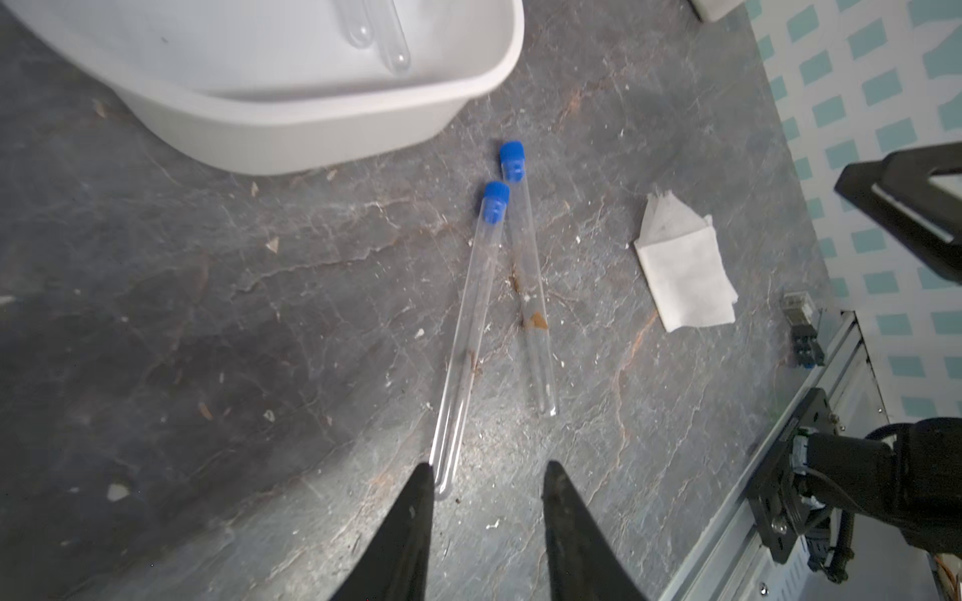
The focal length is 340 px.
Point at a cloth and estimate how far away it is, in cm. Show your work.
Location: (688, 273)
Opposite edges: (660, 195), (705, 326)
Size in the image = sqrt((705 - 660)^2 + (326 - 195)^2) = 139 px
True size ≈ 10.3 cm
Depth = focal length * true size / size in the image = 340 * 10.3 / 139 = 25.2 cm
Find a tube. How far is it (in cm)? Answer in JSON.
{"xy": [469, 338], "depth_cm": 18.6}
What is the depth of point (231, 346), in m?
0.13
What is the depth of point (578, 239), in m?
0.24
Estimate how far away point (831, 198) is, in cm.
49.4
